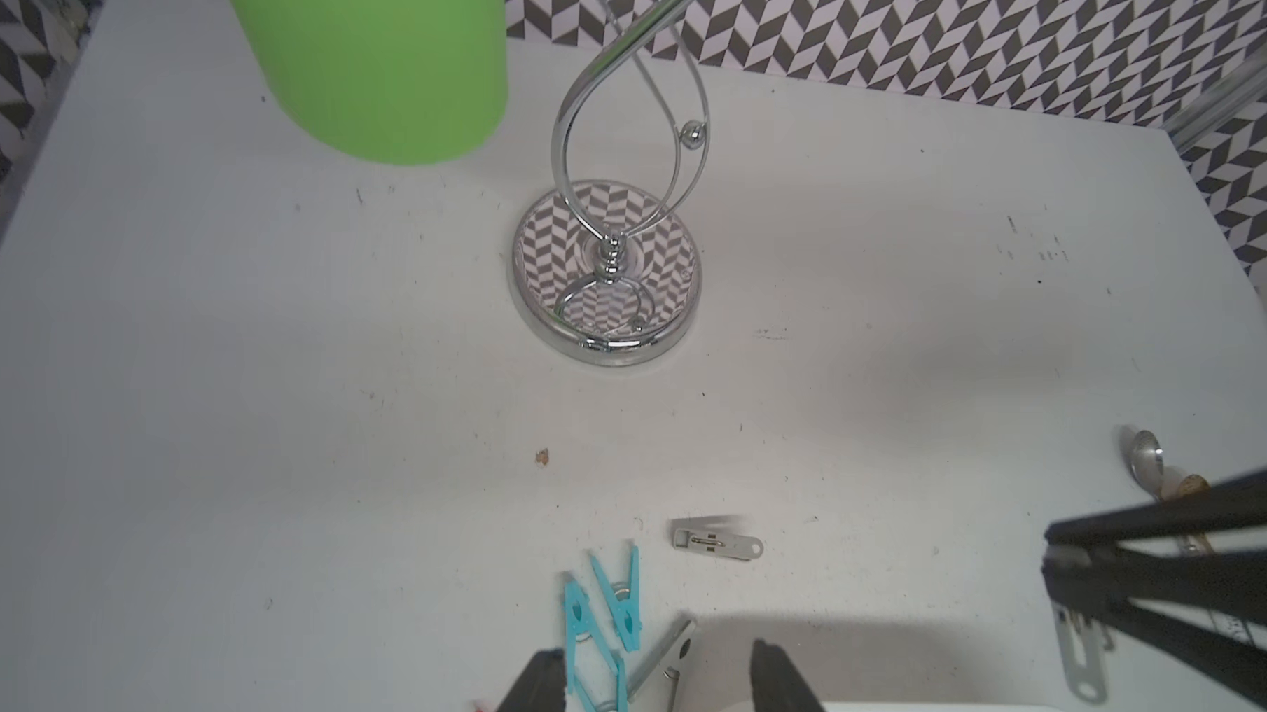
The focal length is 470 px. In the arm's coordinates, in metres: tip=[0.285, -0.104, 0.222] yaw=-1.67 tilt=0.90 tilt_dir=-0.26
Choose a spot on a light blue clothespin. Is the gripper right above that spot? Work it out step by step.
Light blue clothespin: at (625, 608)
Spot straight below the gripper: (554, 617)
Offset right in the picture ≈ 0.042 m
Offset up in the picture ≈ 0.004 m
Picture right, in the arm's axes = (cos(yaw), sin(yaw)) = (cos(-1.67), sin(-1.67)) = (-0.099, -0.995)
Picture up, in the arm's axes = (-sin(yaw), cos(yaw)) = (0.995, -0.099)
Move = offset right × picture right + offset up × picture up = 0.042 × (-0.099, -0.995) + 0.004 × (0.995, -0.099) = (0.000, -0.042) m
New position = tip + move = (0.285, -0.104) + (0.000, -0.042) = (0.285, -0.146) m
Length of the move = √(0.000² + (-0.042)²) = 0.042 m
Lined up (within 0.02 m)? 0.042 ≥ 0.02, so no
